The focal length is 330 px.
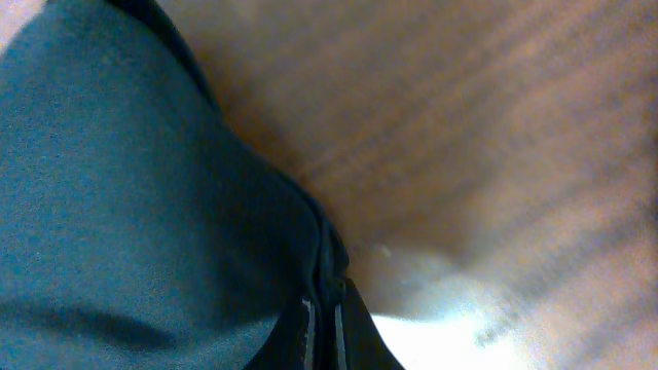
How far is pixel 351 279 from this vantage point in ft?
0.310

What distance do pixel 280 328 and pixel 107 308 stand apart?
66mm

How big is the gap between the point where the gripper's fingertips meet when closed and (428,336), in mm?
31

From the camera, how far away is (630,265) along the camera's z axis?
83 mm

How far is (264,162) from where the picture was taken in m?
0.089

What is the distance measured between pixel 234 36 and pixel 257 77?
12 millimetres

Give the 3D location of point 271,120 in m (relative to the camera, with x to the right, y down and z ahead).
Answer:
(-0.014, -0.017, 0.088)

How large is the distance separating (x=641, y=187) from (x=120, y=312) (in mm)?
144

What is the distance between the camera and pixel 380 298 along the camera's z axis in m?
0.095

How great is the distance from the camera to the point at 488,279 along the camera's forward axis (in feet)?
0.292

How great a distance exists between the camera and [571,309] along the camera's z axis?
3.45 inches

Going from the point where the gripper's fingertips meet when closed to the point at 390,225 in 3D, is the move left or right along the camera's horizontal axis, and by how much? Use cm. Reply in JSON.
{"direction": "right", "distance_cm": 1.7}

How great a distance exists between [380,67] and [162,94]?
5.7 cm

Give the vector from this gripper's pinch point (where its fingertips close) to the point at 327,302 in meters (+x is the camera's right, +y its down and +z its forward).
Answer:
(0.001, -0.005, -0.011)

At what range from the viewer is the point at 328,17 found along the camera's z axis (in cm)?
8.1

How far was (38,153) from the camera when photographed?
0.094m

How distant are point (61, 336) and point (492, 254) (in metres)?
0.132

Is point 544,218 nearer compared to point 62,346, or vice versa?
point 544,218

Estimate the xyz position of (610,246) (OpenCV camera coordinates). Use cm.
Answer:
(7.1, 1.6, 8.3)

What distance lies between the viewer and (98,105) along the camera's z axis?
0.089 meters

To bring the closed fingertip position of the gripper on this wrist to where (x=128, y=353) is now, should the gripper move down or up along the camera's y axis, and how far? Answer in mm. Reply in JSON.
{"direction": "down", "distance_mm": 18}

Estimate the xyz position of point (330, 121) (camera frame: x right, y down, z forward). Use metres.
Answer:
(0.001, -0.016, 0.086)

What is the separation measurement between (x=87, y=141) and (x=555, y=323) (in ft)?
0.449
